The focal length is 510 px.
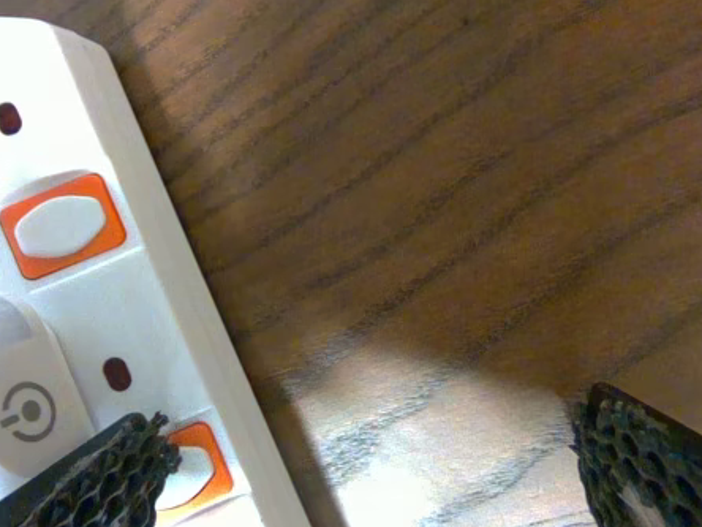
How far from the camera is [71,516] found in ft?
0.235

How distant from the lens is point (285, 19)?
0.110 meters

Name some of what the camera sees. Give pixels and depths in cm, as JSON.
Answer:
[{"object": "orange switch", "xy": [192, 456], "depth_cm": 10.3}]

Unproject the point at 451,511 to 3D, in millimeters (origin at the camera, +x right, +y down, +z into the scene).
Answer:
(22, 55, 113)

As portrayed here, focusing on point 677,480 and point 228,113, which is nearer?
point 677,480

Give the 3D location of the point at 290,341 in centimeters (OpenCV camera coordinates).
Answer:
(-1.4, 1.8, 11.8)

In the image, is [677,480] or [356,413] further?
[356,413]

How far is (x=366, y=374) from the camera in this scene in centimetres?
11.5

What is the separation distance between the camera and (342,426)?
11.7 centimetres

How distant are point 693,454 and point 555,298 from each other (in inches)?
1.58

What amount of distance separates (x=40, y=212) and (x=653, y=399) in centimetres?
12.7

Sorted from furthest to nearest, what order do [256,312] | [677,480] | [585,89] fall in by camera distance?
[256,312], [585,89], [677,480]

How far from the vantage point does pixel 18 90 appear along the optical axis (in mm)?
101

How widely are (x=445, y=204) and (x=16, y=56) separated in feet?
0.302

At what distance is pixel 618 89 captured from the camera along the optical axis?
97mm

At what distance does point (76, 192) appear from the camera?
0.335 ft

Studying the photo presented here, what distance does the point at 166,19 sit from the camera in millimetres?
116

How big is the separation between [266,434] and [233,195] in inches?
2.16
